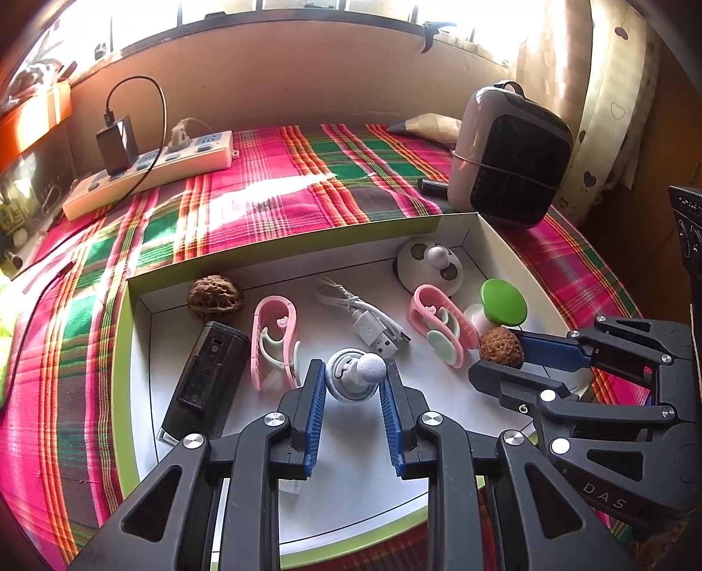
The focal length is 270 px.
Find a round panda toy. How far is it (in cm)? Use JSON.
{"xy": [422, 260], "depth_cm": 16.4}
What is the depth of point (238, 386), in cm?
12.3
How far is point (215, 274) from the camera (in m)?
0.136
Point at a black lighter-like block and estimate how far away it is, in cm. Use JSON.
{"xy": [208, 383], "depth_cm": 10.2}
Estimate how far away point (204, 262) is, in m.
0.130
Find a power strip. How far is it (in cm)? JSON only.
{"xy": [208, 153], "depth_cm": 23.8}
